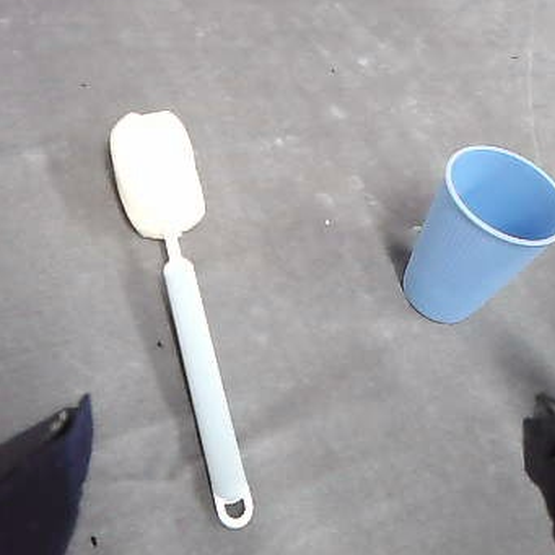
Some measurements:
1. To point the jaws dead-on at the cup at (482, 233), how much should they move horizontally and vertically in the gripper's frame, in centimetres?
right 10.0 cm, then down 5.8 cm
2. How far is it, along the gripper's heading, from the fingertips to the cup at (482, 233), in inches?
11.7 in
